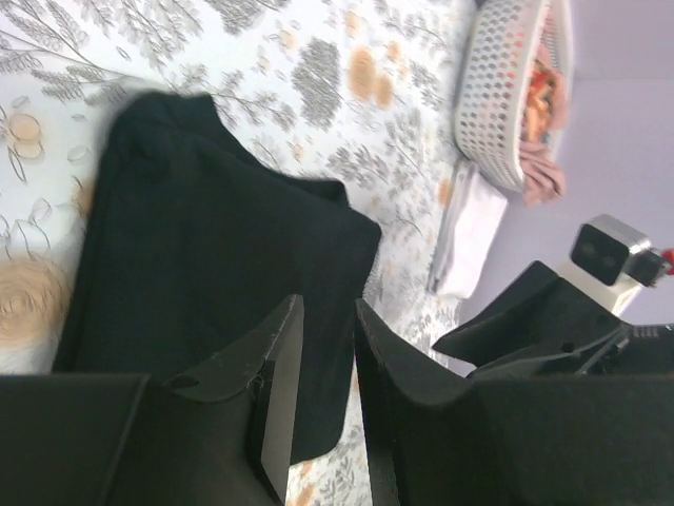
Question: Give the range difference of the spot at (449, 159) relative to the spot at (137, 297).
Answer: ~0.348 metres

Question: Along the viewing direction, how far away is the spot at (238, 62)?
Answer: ~0.236 metres

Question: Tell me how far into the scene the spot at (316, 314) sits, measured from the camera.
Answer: ~0.317 metres

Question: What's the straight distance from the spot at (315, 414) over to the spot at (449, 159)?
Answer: ~0.374 metres

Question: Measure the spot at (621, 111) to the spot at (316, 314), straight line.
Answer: ~0.695 metres

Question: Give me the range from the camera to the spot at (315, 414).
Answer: ~0.342 metres

